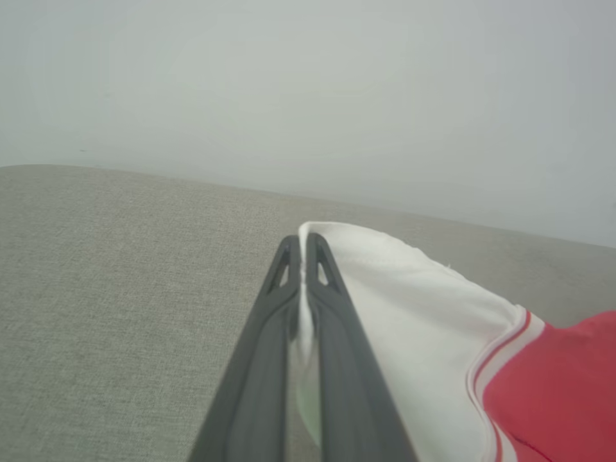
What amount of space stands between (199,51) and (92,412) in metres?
0.50

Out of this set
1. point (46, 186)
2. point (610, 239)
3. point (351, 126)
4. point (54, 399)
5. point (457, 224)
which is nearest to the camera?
point (54, 399)

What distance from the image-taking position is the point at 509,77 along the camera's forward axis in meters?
0.51

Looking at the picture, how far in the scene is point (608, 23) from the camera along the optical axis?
45.6cm

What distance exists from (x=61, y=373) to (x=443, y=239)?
40.1 centimetres

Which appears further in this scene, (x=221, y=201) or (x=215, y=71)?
(x=215, y=71)

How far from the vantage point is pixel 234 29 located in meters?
0.47

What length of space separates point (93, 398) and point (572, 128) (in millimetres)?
788

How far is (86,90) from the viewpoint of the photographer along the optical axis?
0.52 meters

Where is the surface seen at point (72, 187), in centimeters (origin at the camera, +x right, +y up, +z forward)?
(-28.3, 5.2, 37.8)

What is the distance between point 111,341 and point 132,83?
467 mm

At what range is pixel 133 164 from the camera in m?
0.60

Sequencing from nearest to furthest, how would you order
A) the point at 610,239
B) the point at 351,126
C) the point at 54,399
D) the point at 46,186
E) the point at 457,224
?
1. the point at 54,399
2. the point at 46,186
3. the point at 457,224
4. the point at 351,126
5. the point at 610,239

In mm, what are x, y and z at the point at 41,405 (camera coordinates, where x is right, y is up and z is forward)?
(-155, -102, 183)

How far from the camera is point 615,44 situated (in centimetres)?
47.3

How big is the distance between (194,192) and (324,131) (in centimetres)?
26.6

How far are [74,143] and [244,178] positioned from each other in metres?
0.32

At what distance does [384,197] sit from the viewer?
2.107 ft

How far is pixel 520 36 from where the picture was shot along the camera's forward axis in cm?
47.0

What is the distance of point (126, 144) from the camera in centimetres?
57.9

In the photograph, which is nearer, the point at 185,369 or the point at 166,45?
the point at 185,369

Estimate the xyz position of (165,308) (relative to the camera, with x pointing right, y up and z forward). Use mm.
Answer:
(-111, -60, 248)

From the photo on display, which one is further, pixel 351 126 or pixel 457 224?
pixel 351 126
